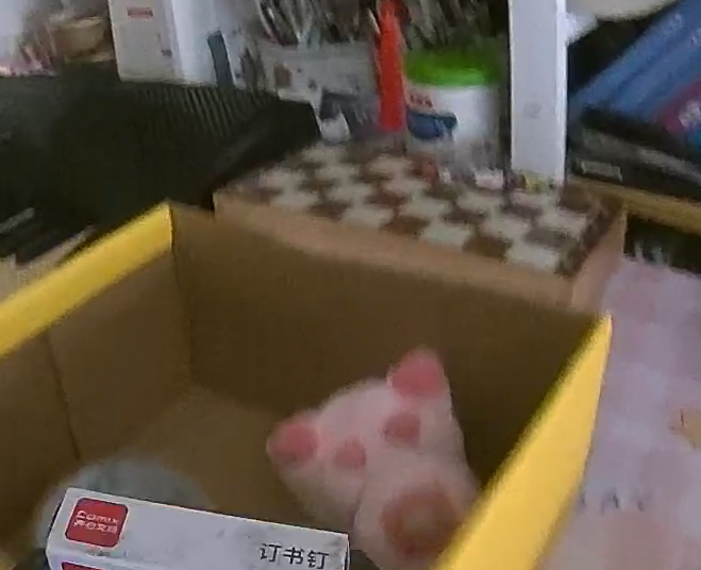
Operator: Range to the point at (59, 95)?
Robot: 0.835 m.
Operator: What is the distance between the point at (640, 38) and the point at (669, 101), measured point to point?
Robot: 0.055 m.
Operator: Which is farther away in this picture, the point at (640, 38) or the point at (223, 257)?
Robot: The point at (640, 38).
